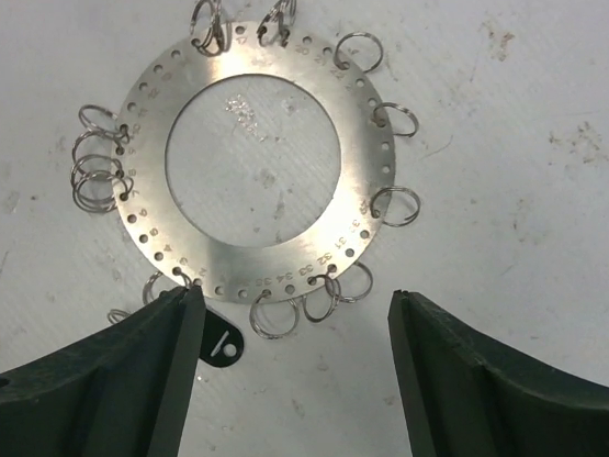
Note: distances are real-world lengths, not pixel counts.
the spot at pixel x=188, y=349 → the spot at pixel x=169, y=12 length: 0.182 m
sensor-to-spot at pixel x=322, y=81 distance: 0.239 m
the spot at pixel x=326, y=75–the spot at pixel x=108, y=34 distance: 0.112 m
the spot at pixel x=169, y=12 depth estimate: 0.242 m
